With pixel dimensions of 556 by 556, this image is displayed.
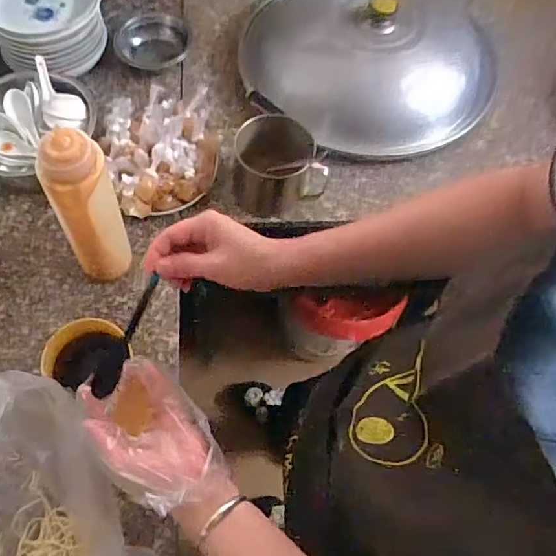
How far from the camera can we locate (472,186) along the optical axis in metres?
0.464

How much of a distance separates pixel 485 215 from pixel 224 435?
1057mm

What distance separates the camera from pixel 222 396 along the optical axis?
4.546 ft

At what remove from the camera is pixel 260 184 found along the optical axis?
754 millimetres

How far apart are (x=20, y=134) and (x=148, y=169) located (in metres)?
0.200

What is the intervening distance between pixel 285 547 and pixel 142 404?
172 millimetres

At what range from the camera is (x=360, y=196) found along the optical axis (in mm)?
793

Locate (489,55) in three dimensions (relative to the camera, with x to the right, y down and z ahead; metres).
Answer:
(0.315, -0.343, 0.895)

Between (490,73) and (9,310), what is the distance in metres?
0.797

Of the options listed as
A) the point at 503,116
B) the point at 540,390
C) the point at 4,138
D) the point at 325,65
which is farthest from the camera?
the point at 503,116

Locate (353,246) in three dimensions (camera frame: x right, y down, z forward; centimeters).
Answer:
(5.9, -2.6, 45.8)

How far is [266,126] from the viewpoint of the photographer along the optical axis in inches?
28.22

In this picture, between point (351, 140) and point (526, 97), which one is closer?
point (351, 140)

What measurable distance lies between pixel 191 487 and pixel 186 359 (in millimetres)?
1012

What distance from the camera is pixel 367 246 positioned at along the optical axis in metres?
0.458

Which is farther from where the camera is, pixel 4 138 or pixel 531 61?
pixel 531 61

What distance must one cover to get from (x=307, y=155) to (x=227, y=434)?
86.0 cm

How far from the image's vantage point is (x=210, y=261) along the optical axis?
444 millimetres

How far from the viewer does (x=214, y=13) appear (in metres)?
0.936

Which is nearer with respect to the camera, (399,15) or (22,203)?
(22,203)

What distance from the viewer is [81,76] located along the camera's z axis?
811 millimetres

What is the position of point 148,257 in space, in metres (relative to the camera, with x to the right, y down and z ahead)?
(-0.115, -0.017, 0.439)

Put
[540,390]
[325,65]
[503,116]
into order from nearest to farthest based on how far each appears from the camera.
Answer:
[540,390]
[325,65]
[503,116]
